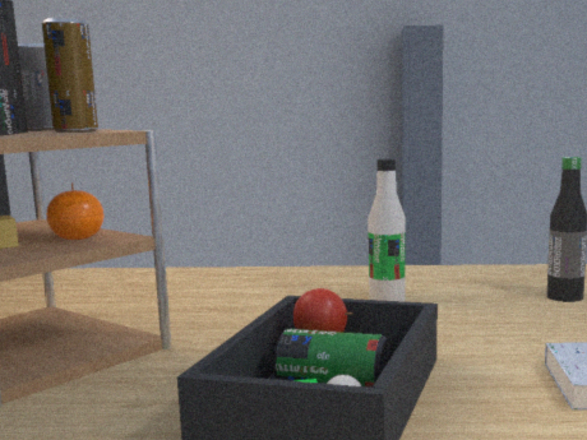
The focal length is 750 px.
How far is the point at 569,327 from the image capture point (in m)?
1.04

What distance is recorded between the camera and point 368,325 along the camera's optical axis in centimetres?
94.4

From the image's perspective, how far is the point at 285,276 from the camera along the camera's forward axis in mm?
1416

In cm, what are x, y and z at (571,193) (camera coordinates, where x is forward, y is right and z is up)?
(115.1, 44.0, 4.3)

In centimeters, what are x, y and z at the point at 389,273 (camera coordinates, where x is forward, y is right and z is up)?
(118.8, 15.5, -8.7)

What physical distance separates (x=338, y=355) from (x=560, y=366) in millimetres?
254

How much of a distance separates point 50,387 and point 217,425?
291mm

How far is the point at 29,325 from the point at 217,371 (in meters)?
0.46

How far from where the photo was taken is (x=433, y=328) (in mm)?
896

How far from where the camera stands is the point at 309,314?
0.88 m

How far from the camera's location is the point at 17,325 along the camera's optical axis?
1.11 m

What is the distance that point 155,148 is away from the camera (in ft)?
3.22

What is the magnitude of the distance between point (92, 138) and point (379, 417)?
49.5cm

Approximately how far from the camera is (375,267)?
1.20m

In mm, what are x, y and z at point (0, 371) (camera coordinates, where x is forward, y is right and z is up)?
(923, -345, -182)

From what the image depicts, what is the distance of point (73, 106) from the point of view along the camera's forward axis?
95.3 centimetres
